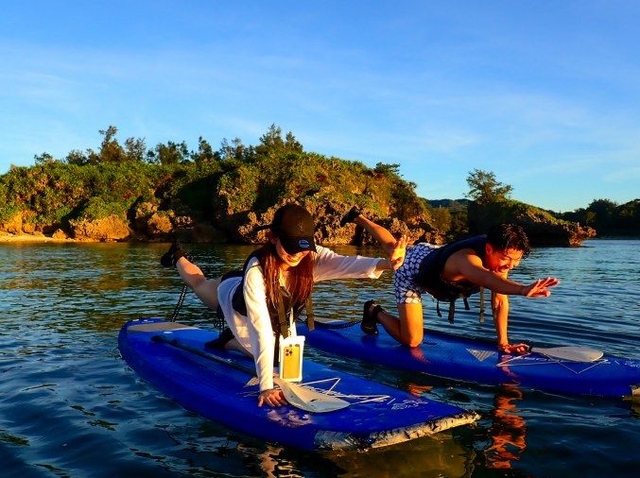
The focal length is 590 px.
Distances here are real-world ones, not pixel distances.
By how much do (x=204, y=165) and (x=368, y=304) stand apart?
46432 mm

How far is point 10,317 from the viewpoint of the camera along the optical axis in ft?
34.9

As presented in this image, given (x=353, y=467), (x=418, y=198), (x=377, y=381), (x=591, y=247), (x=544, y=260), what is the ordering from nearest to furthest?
(x=353, y=467) < (x=377, y=381) < (x=544, y=260) < (x=591, y=247) < (x=418, y=198)

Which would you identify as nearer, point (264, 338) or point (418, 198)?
point (264, 338)

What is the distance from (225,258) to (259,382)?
22678 millimetres

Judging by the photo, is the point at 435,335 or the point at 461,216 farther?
the point at 461,216

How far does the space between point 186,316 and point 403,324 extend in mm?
5392

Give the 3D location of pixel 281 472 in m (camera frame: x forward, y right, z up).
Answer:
(4.24, -0.28, -1.69)

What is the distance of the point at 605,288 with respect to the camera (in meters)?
15.9

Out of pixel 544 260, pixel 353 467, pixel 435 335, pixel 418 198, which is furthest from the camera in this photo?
pixel 418 198

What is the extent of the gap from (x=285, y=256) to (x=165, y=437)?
1.83 meters

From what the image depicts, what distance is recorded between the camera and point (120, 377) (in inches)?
264

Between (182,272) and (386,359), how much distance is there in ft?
8.78

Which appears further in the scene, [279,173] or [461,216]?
[461,216]

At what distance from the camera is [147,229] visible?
47.1 m

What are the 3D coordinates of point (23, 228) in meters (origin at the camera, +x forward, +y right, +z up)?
(47.68, -23.77, 0.86)

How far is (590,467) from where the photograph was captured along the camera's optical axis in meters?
4.29

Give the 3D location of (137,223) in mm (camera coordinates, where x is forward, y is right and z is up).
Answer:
(47766, -14658, 1246)

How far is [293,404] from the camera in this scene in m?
4.89

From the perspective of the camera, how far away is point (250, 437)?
4.89 meters

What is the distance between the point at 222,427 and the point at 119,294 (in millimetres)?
9831

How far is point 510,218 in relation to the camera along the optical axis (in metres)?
54.6

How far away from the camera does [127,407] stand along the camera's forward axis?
5.68 metres
